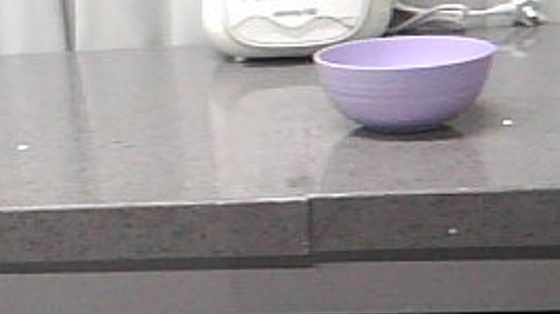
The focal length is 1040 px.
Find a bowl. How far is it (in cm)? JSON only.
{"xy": [407, 81], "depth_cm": 74.6}
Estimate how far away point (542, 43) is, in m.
1.096
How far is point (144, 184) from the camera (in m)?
0.723
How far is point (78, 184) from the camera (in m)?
0.737
